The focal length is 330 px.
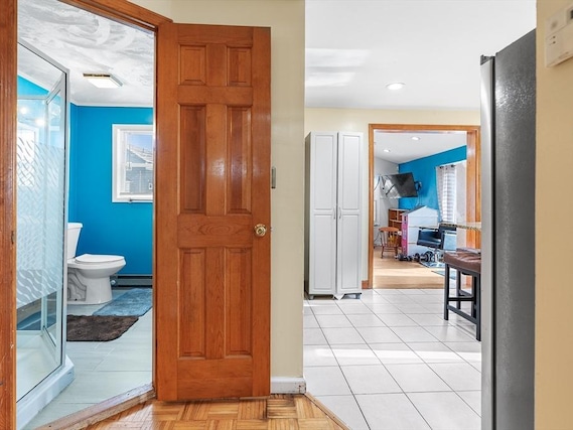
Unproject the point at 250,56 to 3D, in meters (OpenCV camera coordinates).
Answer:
(-0.20, -0.88, 1.82)

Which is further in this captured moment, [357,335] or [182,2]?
[357,335]

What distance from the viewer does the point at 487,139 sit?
1.17m

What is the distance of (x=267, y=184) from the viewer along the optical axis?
1827 mm

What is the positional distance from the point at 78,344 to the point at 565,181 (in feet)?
10.0

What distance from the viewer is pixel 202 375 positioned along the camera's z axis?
5.95 ft

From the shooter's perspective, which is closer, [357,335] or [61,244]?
[61,244]

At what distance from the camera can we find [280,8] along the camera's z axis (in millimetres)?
1916

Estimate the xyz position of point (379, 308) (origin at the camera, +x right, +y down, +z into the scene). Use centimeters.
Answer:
(101, 103, 364)

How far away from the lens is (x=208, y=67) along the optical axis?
1800 millimetres

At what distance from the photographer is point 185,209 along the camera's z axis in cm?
181

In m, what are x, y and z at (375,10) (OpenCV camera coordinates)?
(0.60, -1.40, 2.28)

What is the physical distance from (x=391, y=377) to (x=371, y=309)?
1.43 metres

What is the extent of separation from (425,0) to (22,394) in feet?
10.9

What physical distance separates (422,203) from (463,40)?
21.0 ft

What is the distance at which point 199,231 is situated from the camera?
5.92 ft

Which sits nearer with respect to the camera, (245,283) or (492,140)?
(492,140)

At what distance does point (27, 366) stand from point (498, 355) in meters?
2.51

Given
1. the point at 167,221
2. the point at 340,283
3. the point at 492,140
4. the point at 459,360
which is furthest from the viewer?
the point at 340,283

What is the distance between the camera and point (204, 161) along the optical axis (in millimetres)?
1815

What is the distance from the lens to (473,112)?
450 centimetres

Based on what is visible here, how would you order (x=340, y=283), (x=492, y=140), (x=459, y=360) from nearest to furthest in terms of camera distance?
(x=492, y=140) → (x=459, y=360) → (x=340, y=283)

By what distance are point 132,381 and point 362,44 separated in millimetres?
3032
